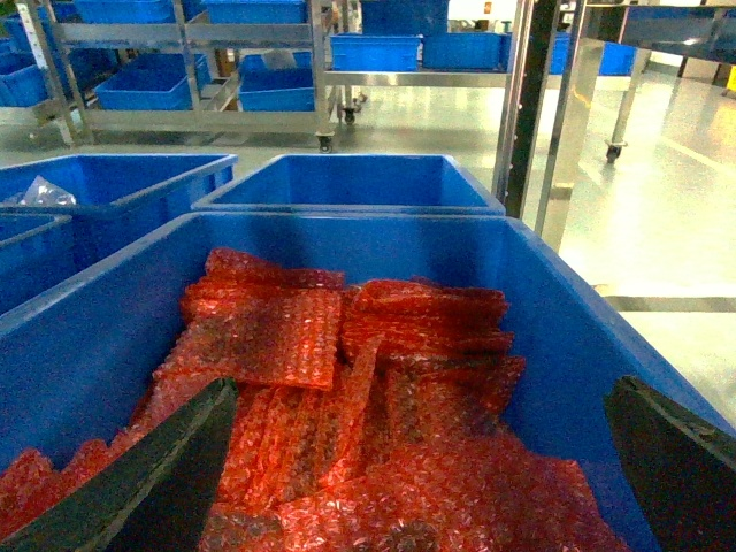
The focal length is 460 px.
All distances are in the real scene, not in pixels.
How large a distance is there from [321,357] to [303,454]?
3.35 inches

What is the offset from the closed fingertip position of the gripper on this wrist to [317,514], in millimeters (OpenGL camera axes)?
(-37, -90, -125)

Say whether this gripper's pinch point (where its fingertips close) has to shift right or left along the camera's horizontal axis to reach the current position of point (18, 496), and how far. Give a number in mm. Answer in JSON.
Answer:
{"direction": "left", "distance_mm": 177}

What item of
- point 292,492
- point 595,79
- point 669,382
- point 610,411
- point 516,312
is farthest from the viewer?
point 595,79

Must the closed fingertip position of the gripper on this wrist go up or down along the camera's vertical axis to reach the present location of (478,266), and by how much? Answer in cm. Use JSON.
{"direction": "up", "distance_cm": 4.4}

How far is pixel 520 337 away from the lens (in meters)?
0.39

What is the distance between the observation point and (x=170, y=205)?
2.166 feet

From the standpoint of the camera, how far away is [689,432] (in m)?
0.08

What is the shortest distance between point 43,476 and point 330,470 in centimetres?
14.4

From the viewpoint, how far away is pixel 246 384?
33.2 cm

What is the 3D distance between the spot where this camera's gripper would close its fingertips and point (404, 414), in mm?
236

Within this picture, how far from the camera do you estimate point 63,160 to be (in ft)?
2.93

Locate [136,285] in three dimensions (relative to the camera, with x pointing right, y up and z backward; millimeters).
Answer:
(-188, 0, -363)

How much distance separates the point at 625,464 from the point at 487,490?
0.14m

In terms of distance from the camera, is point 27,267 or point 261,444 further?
point 27,267

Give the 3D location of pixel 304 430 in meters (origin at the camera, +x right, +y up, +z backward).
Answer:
(-0.046, -0.093, -0.297)

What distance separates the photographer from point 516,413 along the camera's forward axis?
37.5 cm

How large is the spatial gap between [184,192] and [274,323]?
1.376 feet

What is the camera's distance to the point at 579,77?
0.65 metres

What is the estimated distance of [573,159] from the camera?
710 millimetres

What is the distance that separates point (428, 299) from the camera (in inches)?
15.92

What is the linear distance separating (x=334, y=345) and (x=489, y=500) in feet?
0.58

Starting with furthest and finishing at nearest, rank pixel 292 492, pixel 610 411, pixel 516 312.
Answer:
pixel 516 312 > pixel 292 492 > pixel 610 411

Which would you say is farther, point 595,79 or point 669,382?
point 595,79

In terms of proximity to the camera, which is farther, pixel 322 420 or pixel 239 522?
pixel 322 420

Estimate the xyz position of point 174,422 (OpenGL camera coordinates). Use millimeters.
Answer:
(-35, -24, -81)

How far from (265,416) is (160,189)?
442mm
